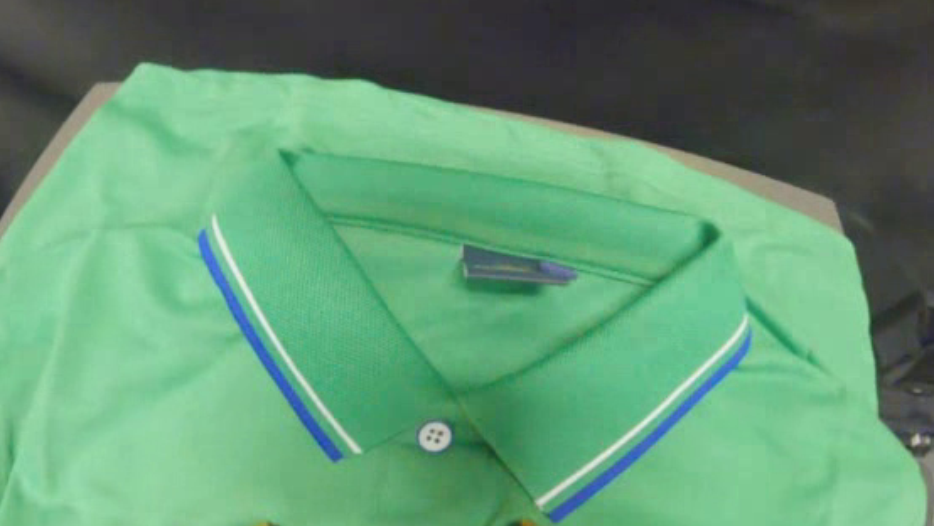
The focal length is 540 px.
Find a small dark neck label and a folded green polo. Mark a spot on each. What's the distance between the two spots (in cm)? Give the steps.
Small dark neck label: at (516, 268), depth: about 14.7 cm
Folded green polo: at (117, 390), depth: about 13.6 cm
Gap across the image: about 11.7 cm
Depth gap = 14.7 - 13.6 = 1.1 cm
Distance = sqrt(gap across the image^2 + depth gap^2) = sqrt(11.7^2 + 1.1^2) = 11.8 cm
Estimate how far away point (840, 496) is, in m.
0.12
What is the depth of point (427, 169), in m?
0.16
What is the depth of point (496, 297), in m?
0.15
